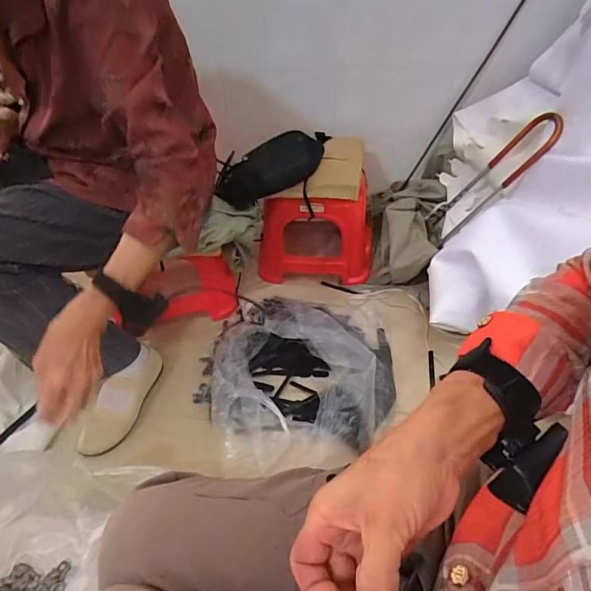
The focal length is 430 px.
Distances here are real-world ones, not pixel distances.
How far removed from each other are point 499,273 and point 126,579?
35.22 inches

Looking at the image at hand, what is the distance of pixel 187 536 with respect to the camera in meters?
0.32

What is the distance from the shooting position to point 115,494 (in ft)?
2.26

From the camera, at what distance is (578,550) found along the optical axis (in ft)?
0.62

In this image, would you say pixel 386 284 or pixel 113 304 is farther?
pixel 386 284

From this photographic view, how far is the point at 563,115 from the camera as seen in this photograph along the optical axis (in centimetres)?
94.6

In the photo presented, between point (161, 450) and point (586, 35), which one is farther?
point (586, 35)

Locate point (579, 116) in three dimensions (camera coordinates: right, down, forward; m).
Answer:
(0.602, -0.380, 0.904)

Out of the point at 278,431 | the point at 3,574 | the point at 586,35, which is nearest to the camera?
the point at 3,574

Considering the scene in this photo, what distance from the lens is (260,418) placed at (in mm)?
849

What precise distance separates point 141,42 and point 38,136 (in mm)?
282

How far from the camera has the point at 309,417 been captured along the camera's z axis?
863 millimetres

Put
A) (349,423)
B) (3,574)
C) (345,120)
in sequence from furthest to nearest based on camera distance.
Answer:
(345,120) → (349,423) → (3,574)

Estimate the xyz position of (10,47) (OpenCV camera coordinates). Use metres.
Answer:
(-0.420, -0.366, 0.629)

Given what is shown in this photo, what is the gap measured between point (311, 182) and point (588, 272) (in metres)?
0.78

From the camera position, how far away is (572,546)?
19.3 centimetres

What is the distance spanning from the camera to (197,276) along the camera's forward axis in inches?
41.55

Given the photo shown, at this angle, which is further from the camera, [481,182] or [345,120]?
[345,120]

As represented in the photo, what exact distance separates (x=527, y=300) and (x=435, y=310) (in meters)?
0.64

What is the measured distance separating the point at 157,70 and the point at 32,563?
25.32 inches

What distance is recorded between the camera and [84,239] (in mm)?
741

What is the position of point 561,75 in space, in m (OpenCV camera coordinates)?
(0.651, -0.539, 1.043)

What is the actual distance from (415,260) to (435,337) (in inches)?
8.42
